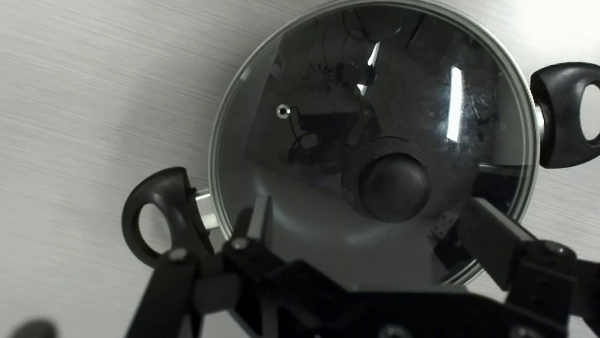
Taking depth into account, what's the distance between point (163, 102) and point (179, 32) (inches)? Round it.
3 inches

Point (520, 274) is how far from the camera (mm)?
96 millimetres

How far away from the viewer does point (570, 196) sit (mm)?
394 millimetres

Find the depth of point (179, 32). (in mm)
339 millimetres

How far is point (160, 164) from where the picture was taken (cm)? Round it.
37 centimetres

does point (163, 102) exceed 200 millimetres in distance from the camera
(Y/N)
Y

